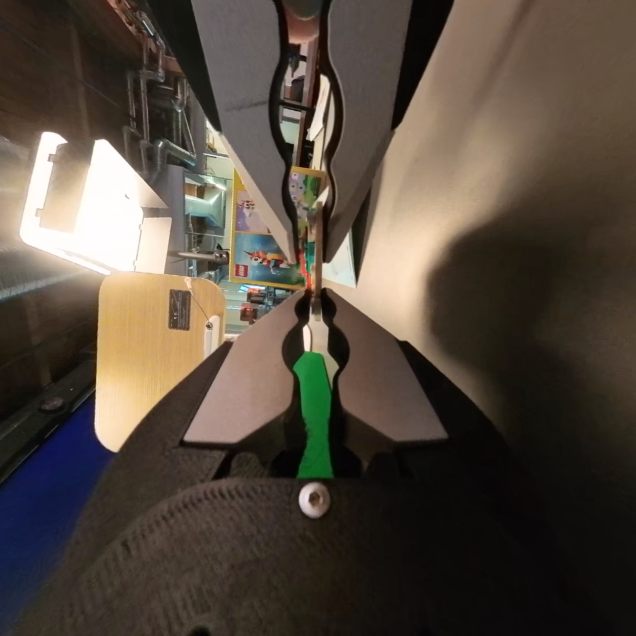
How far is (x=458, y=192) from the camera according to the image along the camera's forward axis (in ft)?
0.366

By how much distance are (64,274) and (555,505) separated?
3.528 metres

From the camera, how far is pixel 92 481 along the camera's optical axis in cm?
117.0

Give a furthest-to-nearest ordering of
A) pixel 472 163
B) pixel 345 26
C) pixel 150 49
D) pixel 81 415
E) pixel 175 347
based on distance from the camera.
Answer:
pixel 150 49 → pixel 81 415 → pixel 175 347 → pixel 472 163 → pixel 345 26

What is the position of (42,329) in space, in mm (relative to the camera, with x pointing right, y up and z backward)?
(-2749, -117, -2666)

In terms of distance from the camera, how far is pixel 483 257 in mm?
95

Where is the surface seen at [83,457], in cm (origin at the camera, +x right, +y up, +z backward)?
(-111.0, -66.1, -126.5)

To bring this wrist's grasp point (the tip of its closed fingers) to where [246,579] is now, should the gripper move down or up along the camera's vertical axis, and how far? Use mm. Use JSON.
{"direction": "down", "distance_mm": 55}

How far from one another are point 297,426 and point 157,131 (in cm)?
595.6

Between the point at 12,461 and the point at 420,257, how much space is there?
182.0 centimetres

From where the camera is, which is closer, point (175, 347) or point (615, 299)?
point (615, 299)

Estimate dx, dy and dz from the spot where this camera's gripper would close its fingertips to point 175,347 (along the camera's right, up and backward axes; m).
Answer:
(-0.252, -0.067, -0.319)

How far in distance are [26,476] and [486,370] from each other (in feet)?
5.930

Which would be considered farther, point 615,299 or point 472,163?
point 472,163

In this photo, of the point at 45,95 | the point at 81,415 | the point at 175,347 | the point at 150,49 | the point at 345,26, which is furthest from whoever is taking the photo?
the point at 150,49

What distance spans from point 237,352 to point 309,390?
0.622 ft

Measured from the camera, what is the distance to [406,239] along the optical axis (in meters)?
0.152

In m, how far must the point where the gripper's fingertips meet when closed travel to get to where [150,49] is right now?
5.891

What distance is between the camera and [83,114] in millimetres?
3086

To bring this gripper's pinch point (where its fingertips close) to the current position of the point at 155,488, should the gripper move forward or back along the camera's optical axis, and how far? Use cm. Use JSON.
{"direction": "back", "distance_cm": 9.7}

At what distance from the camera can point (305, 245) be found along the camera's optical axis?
0.464ft

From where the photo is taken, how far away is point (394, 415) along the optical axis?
0.231 ft

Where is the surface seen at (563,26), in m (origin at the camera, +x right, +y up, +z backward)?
(0.068, 0.081, -0.074)

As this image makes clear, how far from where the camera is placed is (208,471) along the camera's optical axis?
0.058m

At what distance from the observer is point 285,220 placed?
118 mm

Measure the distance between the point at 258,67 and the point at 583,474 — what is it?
0.470 ft

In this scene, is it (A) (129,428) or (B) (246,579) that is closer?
(B) (246,579)
